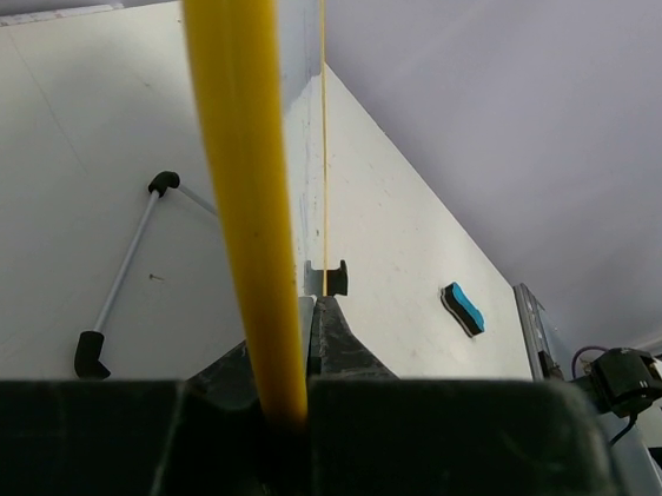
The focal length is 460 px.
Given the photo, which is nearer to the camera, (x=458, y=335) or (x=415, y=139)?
(x=458, y=335)

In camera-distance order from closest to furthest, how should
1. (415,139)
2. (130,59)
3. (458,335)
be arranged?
(130,59) < (458,335) < (415,139)

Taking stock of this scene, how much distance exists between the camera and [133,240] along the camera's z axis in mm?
270

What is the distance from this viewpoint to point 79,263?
9.37 inches

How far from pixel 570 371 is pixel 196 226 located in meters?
0.879

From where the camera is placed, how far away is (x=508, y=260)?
0.949 metres

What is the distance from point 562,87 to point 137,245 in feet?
2.459

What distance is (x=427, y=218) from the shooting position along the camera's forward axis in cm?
72.6

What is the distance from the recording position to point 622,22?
0.705m

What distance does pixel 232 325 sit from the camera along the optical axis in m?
0.297

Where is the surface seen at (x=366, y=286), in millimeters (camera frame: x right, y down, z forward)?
(36, 39, 461)

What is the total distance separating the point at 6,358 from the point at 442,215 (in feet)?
2.313

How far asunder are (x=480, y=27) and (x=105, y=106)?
63.3 centimetres

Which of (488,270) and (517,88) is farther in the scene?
(488,270)

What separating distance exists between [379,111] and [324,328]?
77.5cm

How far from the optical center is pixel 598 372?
0.710m

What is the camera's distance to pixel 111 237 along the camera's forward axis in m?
0.262

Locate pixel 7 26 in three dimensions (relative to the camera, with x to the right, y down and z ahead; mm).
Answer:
(-203, -139, 287)

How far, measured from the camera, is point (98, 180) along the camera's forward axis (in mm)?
276

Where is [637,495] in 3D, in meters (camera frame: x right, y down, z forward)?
(0.553, 0.445, 0.824)

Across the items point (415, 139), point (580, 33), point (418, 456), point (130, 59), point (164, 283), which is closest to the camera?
point (418, 456)

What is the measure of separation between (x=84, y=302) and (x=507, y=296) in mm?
768

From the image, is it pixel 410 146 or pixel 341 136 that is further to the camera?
pixel 410 146
